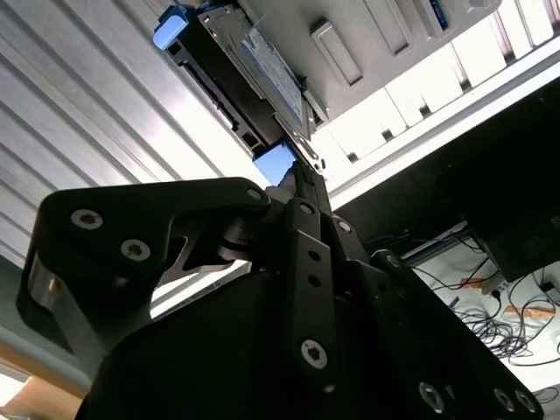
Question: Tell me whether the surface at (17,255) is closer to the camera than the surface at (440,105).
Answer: No.

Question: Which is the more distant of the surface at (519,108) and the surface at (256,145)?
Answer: The surface at (519,108).

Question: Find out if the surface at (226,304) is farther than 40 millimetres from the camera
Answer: Yes.

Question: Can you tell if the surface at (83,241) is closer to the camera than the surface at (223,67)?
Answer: Yes.

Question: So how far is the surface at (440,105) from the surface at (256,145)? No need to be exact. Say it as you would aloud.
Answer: Two hundred twenty-two millimetres.

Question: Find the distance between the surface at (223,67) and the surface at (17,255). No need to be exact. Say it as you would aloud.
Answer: Four hundred fourteen millimetres.

